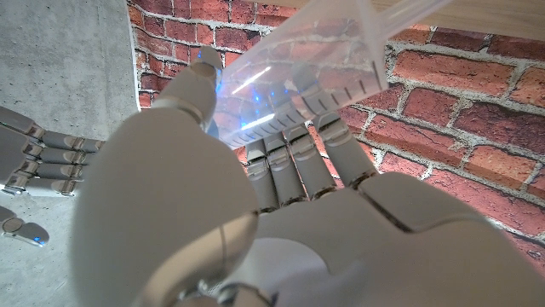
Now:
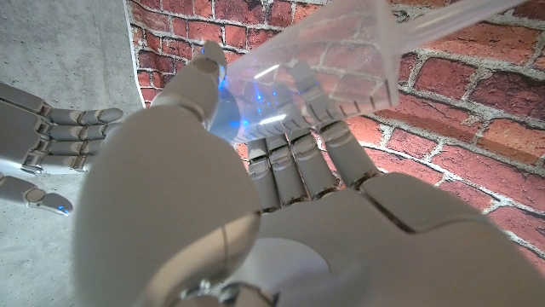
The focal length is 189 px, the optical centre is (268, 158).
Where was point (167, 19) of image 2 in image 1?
[170, 45]
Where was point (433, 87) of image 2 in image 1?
[419, 114]
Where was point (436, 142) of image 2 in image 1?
[426, 166]
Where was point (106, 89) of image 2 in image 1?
[107, 108]
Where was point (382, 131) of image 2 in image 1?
[374, 155]
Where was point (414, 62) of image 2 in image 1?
[401, 91]
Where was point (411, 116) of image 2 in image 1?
[401, 141]
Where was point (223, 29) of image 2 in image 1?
[223, 55]
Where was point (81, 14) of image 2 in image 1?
[88, 39]
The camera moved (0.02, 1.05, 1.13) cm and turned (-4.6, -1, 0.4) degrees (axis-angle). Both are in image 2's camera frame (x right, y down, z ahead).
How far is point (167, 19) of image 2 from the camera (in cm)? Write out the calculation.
Match in image 1: (170, 45)
Lens distortion: small, but non-square pixels can throw off triangulation
Estimated depth ≈ 74.8 cm
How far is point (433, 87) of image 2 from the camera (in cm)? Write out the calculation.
Match in image 1: (419, 114)
Lens distortion: small, but non-square pixels can throw off triangulation
Estimated depth ≈ 38.1 cm
